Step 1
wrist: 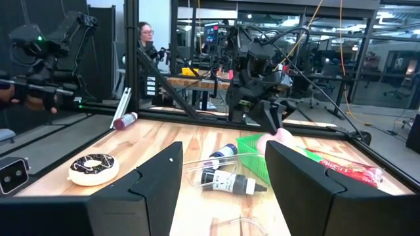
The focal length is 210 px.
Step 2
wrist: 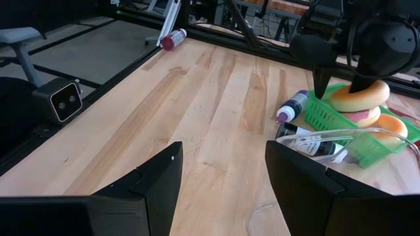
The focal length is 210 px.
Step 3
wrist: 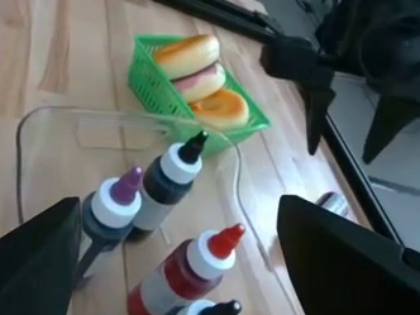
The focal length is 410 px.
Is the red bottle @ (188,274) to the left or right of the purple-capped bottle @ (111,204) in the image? Right
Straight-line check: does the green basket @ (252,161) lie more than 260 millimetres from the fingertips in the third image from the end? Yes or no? Yes
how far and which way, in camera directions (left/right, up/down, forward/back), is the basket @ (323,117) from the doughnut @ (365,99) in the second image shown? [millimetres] Left by 47 millimetres, down by 29 millimetres, forward by 35 millimetres
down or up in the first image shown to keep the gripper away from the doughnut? Up
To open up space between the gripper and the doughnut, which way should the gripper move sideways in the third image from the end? Right
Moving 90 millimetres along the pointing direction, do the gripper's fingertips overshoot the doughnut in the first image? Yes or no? No
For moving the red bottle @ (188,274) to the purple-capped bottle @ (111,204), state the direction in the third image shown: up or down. Up
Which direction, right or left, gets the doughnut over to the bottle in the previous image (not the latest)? Left
